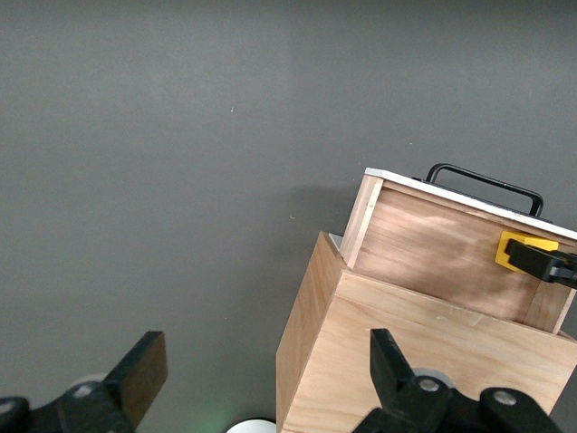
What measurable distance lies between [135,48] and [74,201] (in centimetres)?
27.1

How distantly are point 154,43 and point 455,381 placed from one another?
655mm

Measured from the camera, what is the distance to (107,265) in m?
0.619

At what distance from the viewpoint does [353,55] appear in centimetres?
56.6

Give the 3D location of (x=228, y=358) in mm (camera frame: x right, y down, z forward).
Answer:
(-114, 270, 664)

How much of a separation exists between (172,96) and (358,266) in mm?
396

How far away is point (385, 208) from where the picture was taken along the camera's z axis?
1.610 ft

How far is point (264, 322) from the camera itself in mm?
652

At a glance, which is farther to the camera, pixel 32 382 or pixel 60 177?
pixel 32 382

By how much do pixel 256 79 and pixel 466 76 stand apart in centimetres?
34.8

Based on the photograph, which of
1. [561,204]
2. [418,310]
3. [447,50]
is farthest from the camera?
[561,204]

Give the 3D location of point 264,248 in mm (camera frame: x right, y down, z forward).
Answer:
(-42, 57, 624)

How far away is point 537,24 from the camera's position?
22.32 inches

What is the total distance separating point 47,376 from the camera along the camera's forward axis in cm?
65.6

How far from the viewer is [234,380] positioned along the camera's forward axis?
674 mm

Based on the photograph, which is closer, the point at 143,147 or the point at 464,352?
the point at 464,352

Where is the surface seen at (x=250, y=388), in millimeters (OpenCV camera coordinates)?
(-74, 335, 679)

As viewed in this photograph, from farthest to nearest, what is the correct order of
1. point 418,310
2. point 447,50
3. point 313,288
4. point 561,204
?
point 561,204
point 447,50
point 313,288
point 418,310

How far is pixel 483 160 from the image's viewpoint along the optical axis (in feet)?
1.994

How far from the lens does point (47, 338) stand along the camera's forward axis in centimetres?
64.1

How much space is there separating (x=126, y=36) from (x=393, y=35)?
422 mm

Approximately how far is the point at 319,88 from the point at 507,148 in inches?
13.60

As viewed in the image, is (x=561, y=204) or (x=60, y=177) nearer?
(x=60, y=177)
